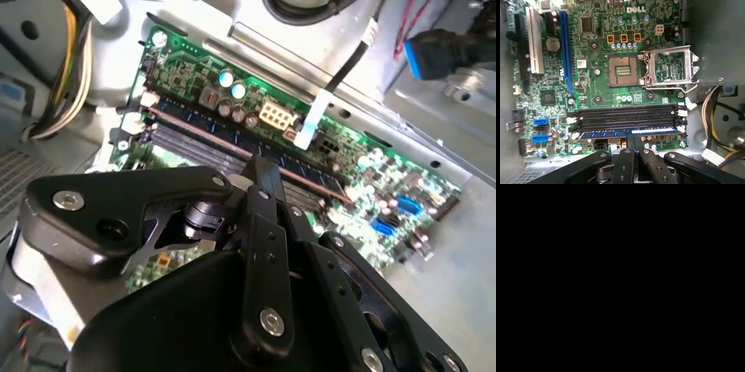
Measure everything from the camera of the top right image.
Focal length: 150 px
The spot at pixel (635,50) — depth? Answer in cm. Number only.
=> 21.4
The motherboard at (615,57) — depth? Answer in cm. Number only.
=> 21.3
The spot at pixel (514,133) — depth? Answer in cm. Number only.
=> 21.5
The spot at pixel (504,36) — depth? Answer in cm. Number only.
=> 21.0
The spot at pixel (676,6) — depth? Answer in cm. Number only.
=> 21.0
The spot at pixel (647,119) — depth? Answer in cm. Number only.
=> 21.6
